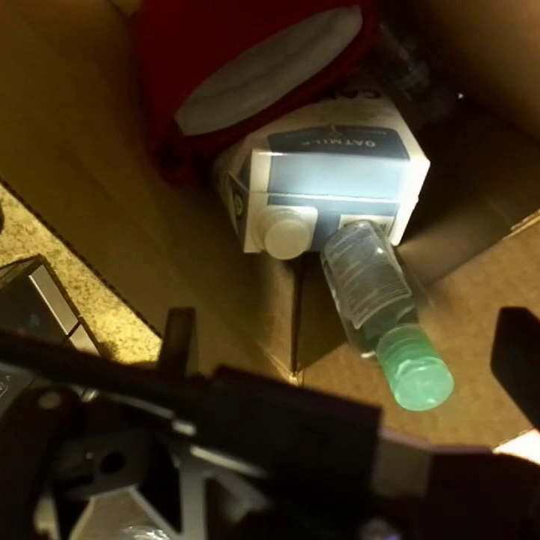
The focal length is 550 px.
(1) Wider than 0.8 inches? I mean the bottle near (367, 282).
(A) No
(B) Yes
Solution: B
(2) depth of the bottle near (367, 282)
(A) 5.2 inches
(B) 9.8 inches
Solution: B
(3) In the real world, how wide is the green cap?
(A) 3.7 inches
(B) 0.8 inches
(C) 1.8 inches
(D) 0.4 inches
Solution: B
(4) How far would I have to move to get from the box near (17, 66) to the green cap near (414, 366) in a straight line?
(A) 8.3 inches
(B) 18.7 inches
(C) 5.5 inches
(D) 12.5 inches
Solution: A
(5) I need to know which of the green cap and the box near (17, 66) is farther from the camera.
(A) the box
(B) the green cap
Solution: A
